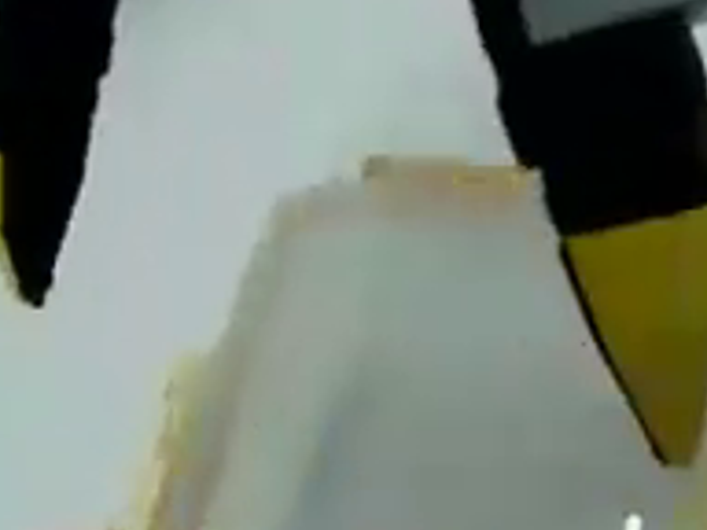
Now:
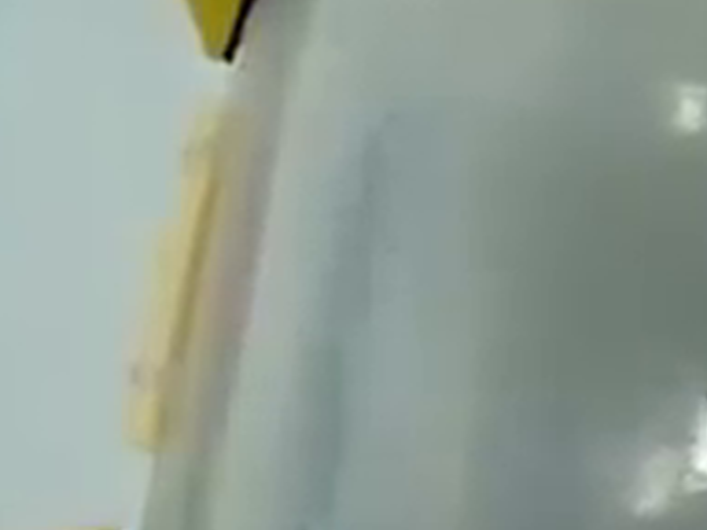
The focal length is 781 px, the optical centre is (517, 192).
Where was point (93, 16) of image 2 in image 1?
out of view
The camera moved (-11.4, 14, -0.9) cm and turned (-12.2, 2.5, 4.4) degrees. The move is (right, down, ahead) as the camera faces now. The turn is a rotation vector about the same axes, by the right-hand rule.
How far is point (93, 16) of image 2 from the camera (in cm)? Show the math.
Same point in image 1: out of view, so can't triangulate
Depth: about 26.2 cm
